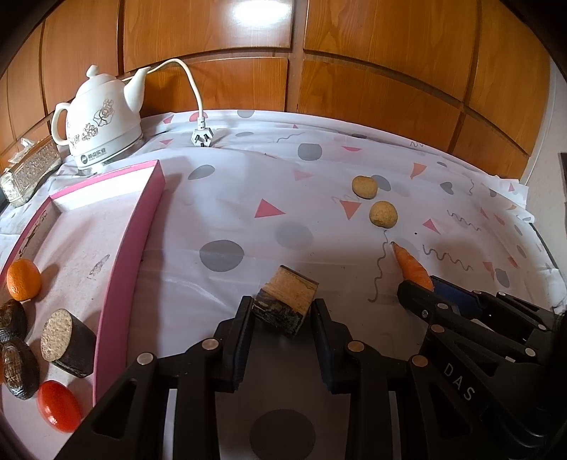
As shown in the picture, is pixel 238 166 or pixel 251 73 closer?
pixel 238 166

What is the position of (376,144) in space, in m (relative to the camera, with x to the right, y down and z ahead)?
(0.170, -0.182, 0.331)

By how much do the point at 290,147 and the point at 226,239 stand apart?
16.7 centimetres

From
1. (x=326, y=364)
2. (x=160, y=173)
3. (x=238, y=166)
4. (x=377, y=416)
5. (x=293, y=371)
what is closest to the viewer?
(x=377, y=416)

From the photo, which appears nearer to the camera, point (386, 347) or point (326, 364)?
point (326, 364)

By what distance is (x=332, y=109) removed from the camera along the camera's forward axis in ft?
1.161

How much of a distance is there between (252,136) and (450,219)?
320 mm

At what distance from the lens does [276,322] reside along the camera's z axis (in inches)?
4.04

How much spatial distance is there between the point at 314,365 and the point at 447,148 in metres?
0.546

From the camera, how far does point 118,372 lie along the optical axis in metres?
0.073

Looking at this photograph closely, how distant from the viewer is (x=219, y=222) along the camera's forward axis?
169 millimetres

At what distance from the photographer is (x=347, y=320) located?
0.403 feet

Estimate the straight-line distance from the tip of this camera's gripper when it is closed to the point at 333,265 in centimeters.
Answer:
4.8

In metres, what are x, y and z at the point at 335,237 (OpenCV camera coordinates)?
(0.044, -0.007, 0.175)

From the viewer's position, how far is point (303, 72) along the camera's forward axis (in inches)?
11.95

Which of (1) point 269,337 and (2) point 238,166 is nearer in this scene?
(1) point 269,337

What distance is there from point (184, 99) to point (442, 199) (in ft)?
1.642

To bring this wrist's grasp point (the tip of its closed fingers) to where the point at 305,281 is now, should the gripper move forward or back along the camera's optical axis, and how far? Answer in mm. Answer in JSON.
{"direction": "back", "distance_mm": 19}

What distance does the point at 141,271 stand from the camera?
12.9cm

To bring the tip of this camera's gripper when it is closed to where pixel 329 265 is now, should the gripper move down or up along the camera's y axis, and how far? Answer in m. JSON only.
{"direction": "up", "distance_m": 0.021}

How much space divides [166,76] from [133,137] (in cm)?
15.4

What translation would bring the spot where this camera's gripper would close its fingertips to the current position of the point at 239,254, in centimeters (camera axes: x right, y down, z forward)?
(-2.9, -2.9, 1.9)

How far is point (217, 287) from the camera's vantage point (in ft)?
0.421

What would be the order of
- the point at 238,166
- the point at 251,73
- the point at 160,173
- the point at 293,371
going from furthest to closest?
the point at 251,73 → the point at 238,166 → the point at 160,173 → the point at 293,371

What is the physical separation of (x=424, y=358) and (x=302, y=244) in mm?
118

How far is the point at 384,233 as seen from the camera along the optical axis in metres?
0.188

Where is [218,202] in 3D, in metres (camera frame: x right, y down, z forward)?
(-0.056, -0.040, 0.185)
